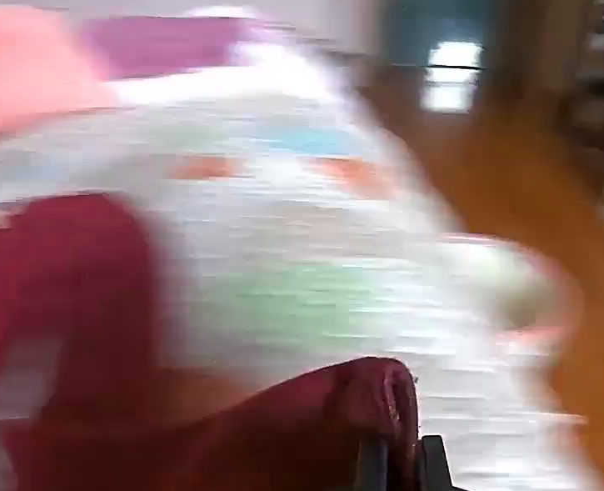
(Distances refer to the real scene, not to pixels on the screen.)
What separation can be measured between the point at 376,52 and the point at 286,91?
2.273 m

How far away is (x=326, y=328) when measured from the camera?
0.302 m

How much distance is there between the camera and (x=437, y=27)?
110.99 inches

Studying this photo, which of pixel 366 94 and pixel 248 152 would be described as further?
pixel 366 94

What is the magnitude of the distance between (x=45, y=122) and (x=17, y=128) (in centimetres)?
4.0

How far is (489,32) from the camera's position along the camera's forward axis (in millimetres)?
2845

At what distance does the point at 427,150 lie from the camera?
1.888 meters

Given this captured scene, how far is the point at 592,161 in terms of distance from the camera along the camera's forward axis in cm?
192.2

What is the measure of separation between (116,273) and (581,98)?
7.140 ft

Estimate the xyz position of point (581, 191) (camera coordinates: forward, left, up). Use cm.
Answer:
(173.3, -103.9, 23.2)

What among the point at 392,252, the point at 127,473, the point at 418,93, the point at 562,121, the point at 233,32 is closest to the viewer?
the point at 127,473

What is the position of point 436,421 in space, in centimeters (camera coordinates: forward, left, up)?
(25.9, -7.1, -9.5)

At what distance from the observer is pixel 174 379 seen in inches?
10.51

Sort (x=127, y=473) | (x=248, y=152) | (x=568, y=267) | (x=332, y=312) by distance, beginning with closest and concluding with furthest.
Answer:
(x=127, y=473) → (x=332, y=312) → (x=248, y=152) → (x=568, y=267)

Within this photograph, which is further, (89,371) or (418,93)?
(418,93)

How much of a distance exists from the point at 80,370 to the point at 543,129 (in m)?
2.395

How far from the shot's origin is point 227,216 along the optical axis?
408 mm

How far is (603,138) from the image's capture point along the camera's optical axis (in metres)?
1.803

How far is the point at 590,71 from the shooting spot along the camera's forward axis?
184.7 cm

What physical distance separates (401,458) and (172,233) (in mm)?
317

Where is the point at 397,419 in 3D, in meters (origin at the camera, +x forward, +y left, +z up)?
(0.107, -0.021, -0.038)

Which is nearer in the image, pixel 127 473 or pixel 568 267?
pixel 127 473

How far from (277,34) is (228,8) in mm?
198
